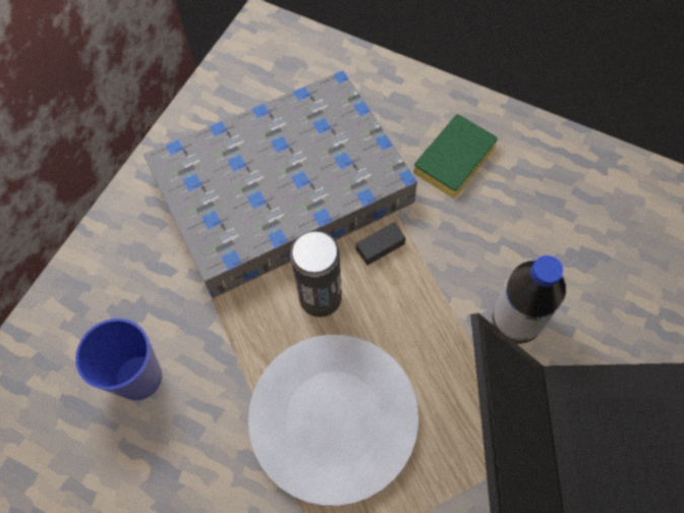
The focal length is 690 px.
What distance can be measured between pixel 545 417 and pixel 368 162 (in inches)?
14.60

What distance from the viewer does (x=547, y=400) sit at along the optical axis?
0.783 metres

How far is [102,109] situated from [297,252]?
585mm

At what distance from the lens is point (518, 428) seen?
66.4cm

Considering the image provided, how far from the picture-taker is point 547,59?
1.912 metres

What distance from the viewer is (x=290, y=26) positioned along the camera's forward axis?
104.6 cm

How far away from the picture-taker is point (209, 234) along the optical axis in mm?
837

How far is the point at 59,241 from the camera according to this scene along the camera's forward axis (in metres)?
1.191

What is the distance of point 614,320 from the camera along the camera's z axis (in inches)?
33.06

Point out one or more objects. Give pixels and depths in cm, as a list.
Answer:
- block [381,243]: 86.6 cm
- plate [333,419]: 79.1 cm
- box [279,180]: 86.7 cm
- bottle [529,298]: 72.7 cm

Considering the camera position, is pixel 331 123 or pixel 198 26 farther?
pixel 198 26

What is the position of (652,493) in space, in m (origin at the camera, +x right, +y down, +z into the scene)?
(0.336, 0.255, 0.742)

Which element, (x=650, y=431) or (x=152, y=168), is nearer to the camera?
(x=650, y=431)

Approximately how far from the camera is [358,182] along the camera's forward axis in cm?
86.4

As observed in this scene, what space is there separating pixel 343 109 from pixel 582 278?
37.5cm

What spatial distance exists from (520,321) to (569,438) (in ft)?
0.468

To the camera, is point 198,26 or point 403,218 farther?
point 198,26

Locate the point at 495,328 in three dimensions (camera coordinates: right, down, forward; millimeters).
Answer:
(150, 70, 675)
